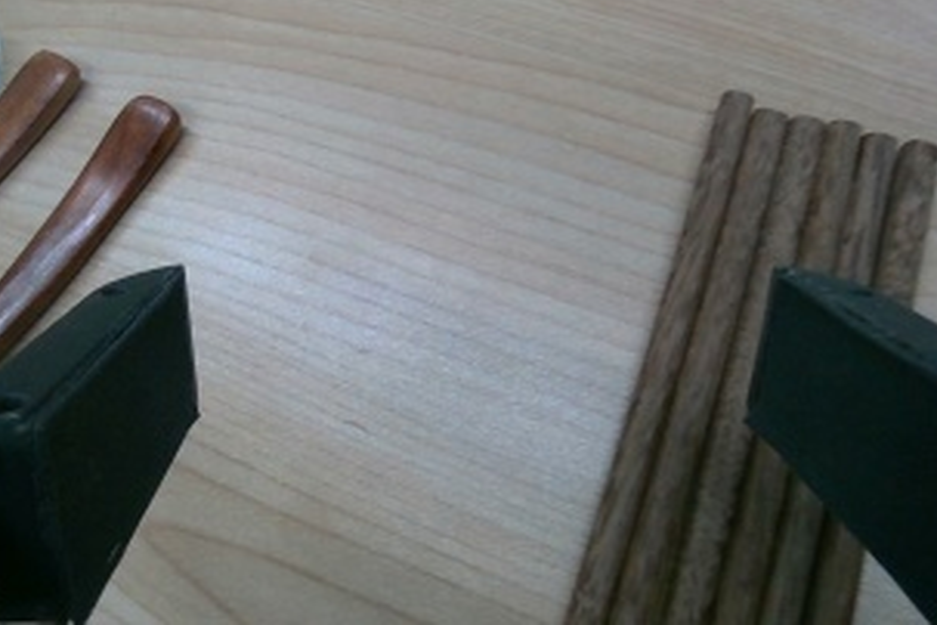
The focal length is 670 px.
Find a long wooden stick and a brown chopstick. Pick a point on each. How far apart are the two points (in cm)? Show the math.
Long wooden stick: at (143, 137), depth: about 16.0 cm
Brown chopstick: at (38, 91), depth: about 17.1 cm
Gap in the image plane: about 3.4 cm
Depth gap = 17.1 - 16.0 = 1.1 cm
Distance = sqrt(gap in the image plane^2 + depth gap^2) = sqrt(3.4^2 + 1.1^2) = 3.6 cm
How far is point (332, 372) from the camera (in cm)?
13.7
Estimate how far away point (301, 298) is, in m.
0.14
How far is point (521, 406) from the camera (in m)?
0.13
